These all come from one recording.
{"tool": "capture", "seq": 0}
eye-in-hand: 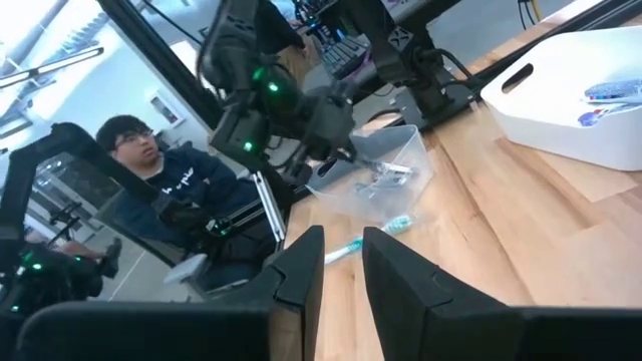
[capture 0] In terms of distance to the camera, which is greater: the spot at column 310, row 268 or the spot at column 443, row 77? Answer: the spot at column 443, row 77
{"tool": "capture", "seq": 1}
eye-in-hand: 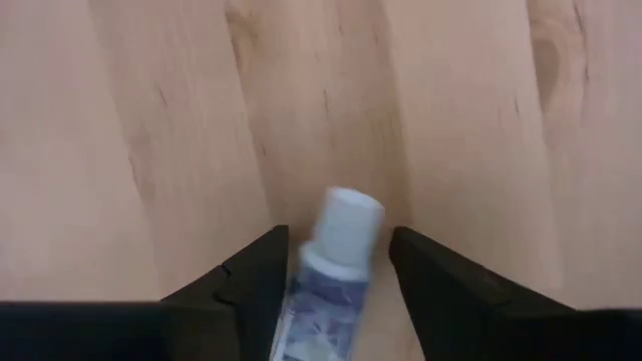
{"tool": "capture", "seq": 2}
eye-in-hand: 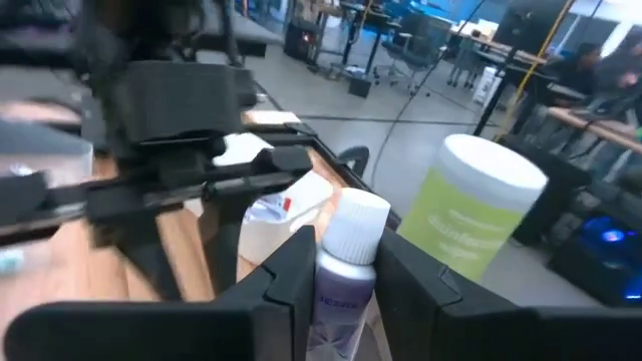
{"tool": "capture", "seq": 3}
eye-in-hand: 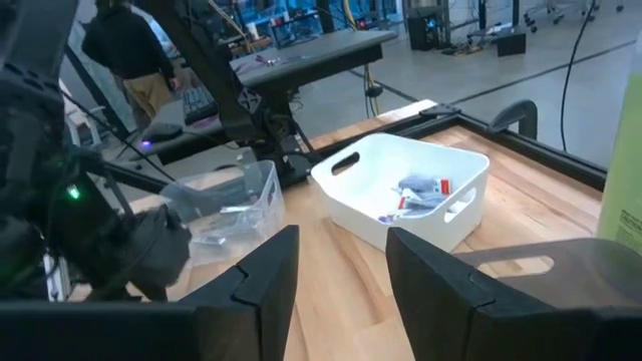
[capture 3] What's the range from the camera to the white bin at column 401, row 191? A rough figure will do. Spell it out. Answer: forty-six centimetres
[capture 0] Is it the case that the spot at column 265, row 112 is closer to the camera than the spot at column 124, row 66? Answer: yes
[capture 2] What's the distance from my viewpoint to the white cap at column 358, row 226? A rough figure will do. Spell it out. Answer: nine centimetres
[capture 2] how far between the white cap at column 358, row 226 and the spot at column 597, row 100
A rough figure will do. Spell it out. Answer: three hundred twenty-one centimetres
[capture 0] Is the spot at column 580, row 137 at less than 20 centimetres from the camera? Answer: no
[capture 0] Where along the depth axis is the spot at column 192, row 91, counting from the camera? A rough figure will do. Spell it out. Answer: sixty centimetres
